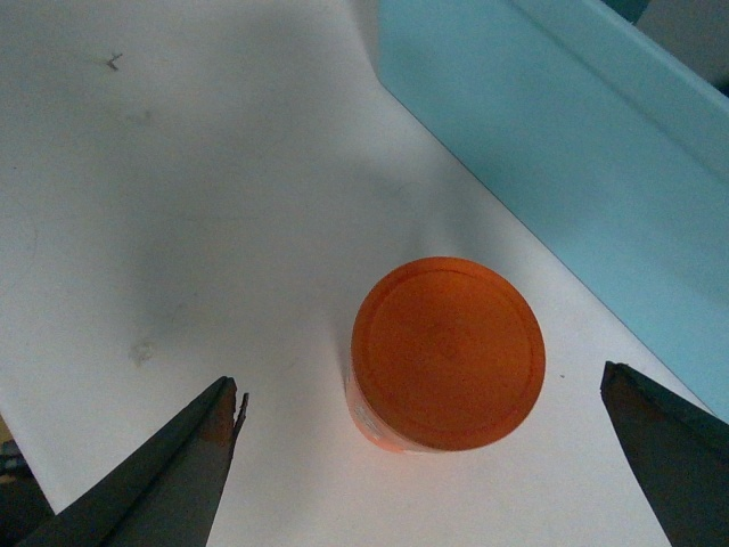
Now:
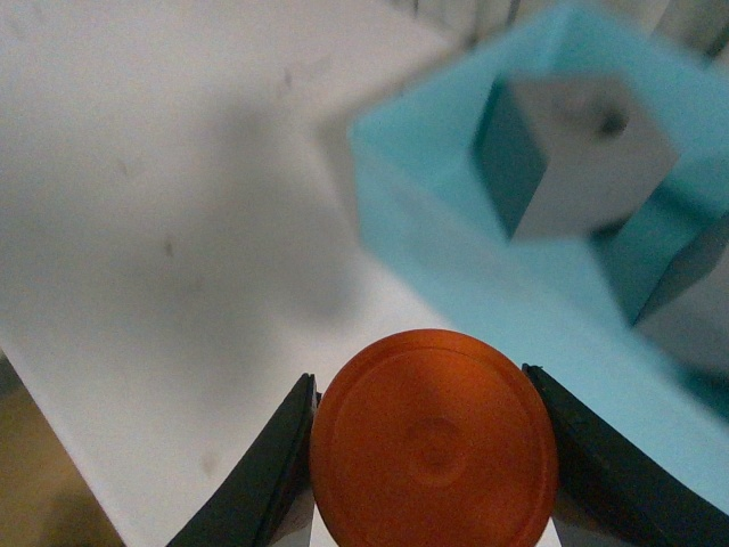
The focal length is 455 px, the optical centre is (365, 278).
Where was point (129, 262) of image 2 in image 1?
[74, 65]
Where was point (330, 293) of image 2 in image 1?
[352, 128]
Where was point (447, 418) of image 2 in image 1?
moved
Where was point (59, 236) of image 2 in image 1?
out of view
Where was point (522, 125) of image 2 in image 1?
out of view
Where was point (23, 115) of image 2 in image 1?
out of view
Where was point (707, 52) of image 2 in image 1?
out of view
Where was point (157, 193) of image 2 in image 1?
out of view
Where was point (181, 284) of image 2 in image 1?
[144, 99]
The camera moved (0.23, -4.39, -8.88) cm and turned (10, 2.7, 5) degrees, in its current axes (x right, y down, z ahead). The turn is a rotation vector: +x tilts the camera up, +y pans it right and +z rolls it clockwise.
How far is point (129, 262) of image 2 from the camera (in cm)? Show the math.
Same point in image 1: (74, 65)
Lens distortion: small
Without the rotation = (74, 65) rotated by (-10, -2.7, -5) degrees = (47, 176)
Shift in y = 176 − 262 = -86 px
Pixels from centre = 176 − 278 = -102 px
Depth = (focal length × move down − pixels from centre × move ahead) ÷ shift = (455 × (-4.39) − (-102) × (-8.88)) ÷ (-86) = (-1997.45 − 905.76) ÷ (-86) = -2903.21 ÷ (-86) = 33.8 cm
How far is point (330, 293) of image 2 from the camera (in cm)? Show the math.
Same point in image 1: (352, 128)
Lens distortion: small
Without the rotation = (352, 128) rotated by (-10, -2.7, -5) degrees = (322, 214)
Shift in y = 214 − 293 = -79 px
Pixels from centre = 214 − 278 = -64 px
Depth = (focal length × move down − pixels from centre × move ahead) ÷ shift = (455 × (-4.39) − (-64) × (-8.88)) ÷ (-79) = (-1997.45 − 568.32) ÷ (-79) = -2565.77 ÷ (-79) = 32.5 cm
